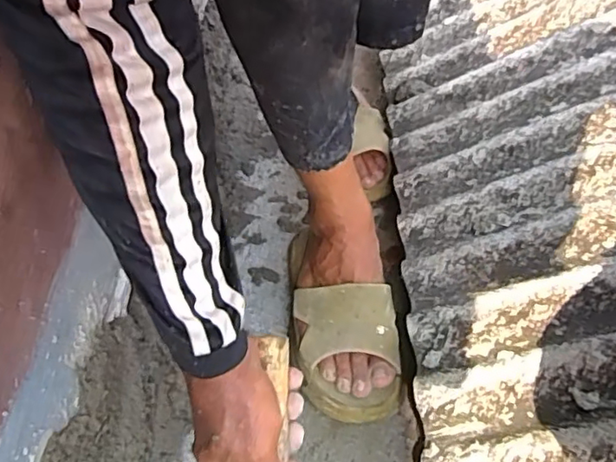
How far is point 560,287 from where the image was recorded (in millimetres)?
541

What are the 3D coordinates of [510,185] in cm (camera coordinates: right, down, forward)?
(22.0, -4.8, 65.6)

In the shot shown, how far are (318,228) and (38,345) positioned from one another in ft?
1.19

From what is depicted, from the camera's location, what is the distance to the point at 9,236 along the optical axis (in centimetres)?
35.2

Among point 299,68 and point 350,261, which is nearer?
point 299,68

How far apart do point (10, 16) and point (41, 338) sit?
21.0cm

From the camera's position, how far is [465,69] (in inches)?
33.71

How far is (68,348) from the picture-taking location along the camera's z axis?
0.44m

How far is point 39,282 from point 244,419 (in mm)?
166

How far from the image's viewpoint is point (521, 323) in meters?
0.55

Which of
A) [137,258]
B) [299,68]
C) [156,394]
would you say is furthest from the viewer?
[156,394]

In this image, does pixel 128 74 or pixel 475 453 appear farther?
pixel 475 453

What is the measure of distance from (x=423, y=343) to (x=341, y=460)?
14.2 cm

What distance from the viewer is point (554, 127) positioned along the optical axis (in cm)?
68.6

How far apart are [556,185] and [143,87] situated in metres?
0.47

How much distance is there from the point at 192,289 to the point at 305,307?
0.30 meters

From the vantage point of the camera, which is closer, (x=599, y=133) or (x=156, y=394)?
(x=156, y=394)

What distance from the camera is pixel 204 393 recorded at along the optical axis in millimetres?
403

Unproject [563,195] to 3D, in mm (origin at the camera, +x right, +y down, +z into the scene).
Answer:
(267, -35, 630)

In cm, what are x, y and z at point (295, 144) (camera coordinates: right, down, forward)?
(-1.3, -8.5, 60.3)

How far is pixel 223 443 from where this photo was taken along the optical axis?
0.40 m

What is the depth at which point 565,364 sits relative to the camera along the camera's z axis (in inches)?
19.27

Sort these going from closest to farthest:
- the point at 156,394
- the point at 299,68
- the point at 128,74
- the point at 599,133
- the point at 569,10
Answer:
the point at 128,74 → the point at 299,68 → the point at 156,394 → the point at 599,133 → the point at 569,10
